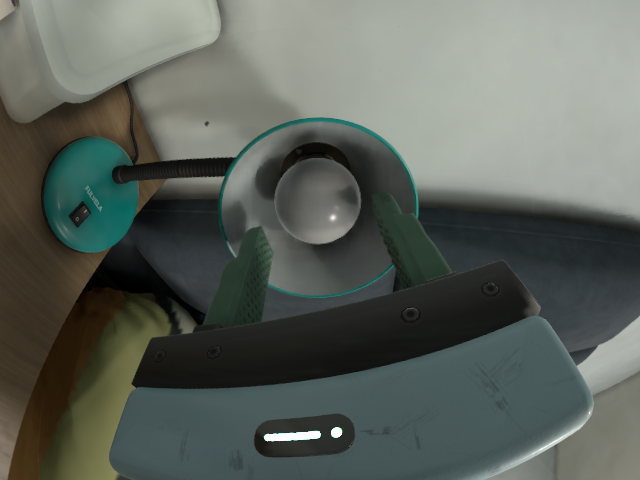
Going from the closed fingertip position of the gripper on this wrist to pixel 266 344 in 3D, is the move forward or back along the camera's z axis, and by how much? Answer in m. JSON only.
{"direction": "back", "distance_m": 0.090}

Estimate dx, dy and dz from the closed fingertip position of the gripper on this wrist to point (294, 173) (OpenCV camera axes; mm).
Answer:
(-15, -30, 0)

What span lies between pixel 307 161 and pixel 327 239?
0.158 feet

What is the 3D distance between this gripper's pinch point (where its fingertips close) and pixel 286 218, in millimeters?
20

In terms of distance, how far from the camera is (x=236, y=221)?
6.34 inches

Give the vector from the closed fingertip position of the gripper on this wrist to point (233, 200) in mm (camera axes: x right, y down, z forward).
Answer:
(-51, -15, 0)

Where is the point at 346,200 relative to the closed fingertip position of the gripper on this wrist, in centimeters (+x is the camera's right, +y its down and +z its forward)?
(1.5, -1.4, -0.2)

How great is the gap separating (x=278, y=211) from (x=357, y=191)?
49 millimetres

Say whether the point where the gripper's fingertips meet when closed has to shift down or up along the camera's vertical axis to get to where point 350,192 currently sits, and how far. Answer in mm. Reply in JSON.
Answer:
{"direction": "up", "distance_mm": 19}

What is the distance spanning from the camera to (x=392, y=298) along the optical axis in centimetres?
6.3

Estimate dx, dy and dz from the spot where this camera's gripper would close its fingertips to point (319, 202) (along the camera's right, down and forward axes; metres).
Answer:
(0.000, -0.012, -0.007)

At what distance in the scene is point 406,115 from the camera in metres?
0.240

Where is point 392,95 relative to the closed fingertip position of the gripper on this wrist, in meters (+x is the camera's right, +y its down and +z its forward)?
(0.070, -0.130, 0.076)

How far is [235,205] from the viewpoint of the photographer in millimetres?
157

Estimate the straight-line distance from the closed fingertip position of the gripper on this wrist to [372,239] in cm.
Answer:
5.1

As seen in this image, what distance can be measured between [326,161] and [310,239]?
4.8 centimetres

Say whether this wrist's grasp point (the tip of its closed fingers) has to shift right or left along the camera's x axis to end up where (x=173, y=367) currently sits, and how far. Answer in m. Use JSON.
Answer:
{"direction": "left", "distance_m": 0.040}

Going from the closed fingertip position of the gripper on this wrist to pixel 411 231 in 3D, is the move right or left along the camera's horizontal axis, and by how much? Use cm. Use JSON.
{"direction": "right", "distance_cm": 3.7}

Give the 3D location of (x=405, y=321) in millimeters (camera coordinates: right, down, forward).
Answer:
(19, 18, 56)

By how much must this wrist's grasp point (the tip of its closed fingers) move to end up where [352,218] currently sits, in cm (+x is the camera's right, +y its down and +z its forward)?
(1.9, -0.4, 0.7)
